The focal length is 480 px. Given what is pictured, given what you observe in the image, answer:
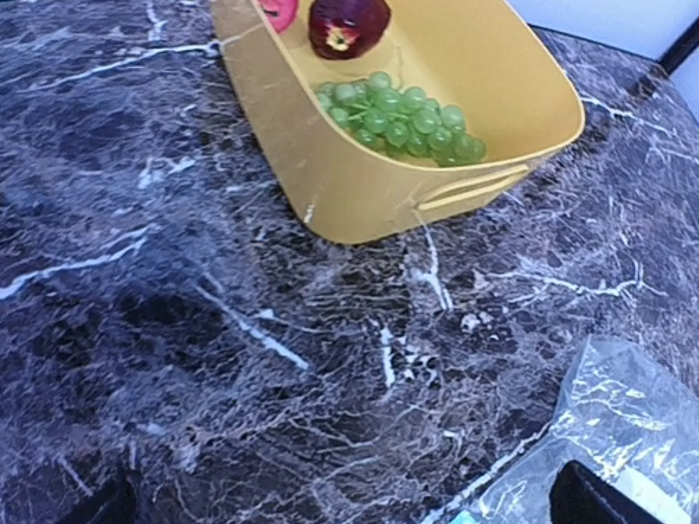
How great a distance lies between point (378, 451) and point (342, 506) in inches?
1.62

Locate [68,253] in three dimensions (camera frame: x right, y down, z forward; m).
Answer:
(-0.181, -0.004, 0.271)

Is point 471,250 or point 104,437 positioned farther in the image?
point 471,250

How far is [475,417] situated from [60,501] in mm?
265

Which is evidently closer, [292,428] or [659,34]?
[292,428]

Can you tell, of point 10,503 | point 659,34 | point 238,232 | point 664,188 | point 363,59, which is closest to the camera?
point 10,503

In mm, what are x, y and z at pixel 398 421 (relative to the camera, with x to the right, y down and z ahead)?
(31, 101, 288)

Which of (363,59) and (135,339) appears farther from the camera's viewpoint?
(363,59)

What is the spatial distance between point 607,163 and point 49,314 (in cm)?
54.5

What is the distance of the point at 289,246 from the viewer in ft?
1.046

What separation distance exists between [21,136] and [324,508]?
1.096ft

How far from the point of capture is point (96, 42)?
0.348 metres

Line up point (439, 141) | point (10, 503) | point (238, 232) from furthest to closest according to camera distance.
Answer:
1. point (439, 141)
2. point (238, 232)
3. point (10, 503)

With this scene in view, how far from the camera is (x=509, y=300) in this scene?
35.4 cm

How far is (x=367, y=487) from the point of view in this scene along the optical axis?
265mm

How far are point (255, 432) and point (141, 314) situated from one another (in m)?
0.099

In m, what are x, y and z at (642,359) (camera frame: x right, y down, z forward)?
(0.261, 0.088, 0.364)

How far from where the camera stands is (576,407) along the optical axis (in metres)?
0.317

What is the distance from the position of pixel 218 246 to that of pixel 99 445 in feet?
0.481

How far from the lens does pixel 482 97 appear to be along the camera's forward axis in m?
0.380

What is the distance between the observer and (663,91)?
2.074 ft

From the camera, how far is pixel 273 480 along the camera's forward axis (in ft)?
0.827

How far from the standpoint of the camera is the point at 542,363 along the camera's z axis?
33.9 cm
